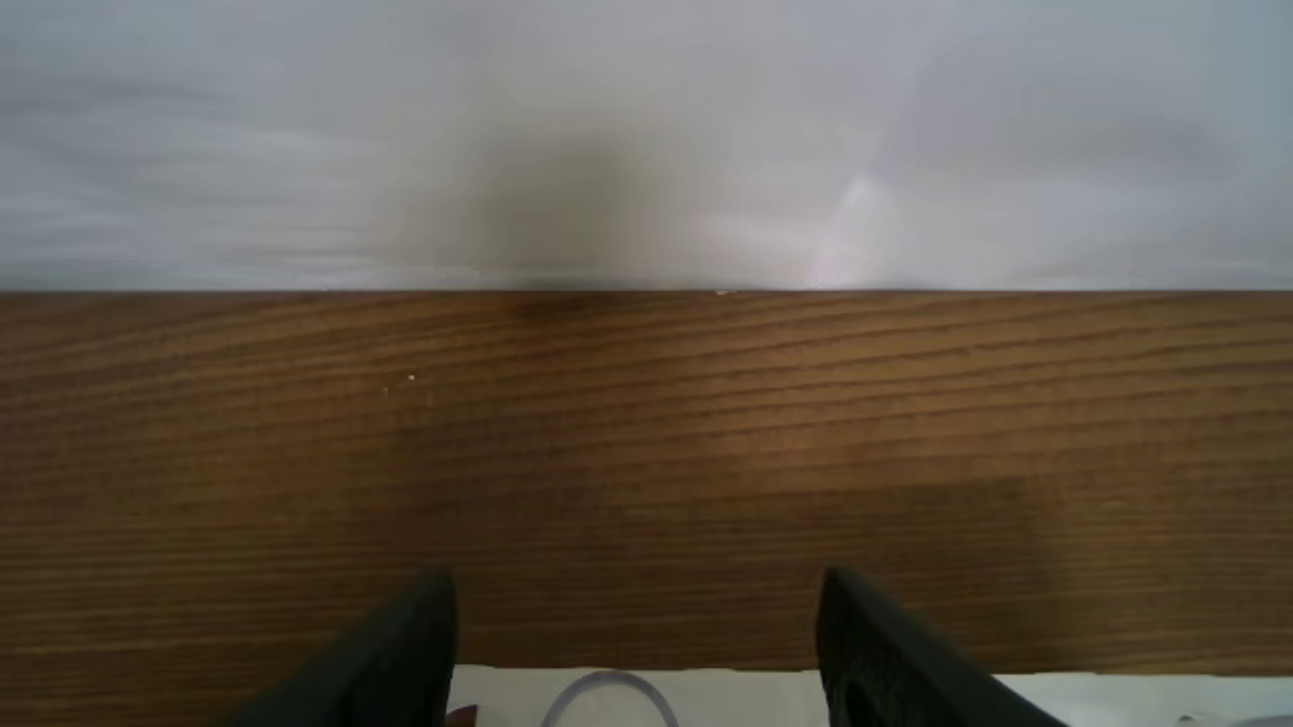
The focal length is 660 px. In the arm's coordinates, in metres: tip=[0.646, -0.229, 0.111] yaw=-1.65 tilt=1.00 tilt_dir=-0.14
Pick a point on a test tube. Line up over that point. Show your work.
Test tube: at (607, 679)
Spot straight below the gripper: (620, 674)
Error right in the picture ≈ -0.004 m
Error up in the picture ≈ -0.001 m
Picture right, in the arm's axes = (cos(yaw), sin(yaw)) = (cos(-1.65), sin(-1.65)) = (-0.079, -0.997)
Picture up, in the arm's axes = (-sin(yaw), cos(yaw)) = (0.997, -0.079)
Move = error right × picture right + error up × picture up = -0.004 × (-0.079, -0.997) + (-0.001) × (0.997, -0.079) = (-0.001, 0.004) m
Goal = tip + move = (0.646, -0.229) + (-0.001, 0.004) = (0.645, -0.225) m
Length of the move = √((-0.001)² + 0.004²) = 0.004 m
Lined up before moving (within 0.02 m)? 0.004 < 0.02, so yes
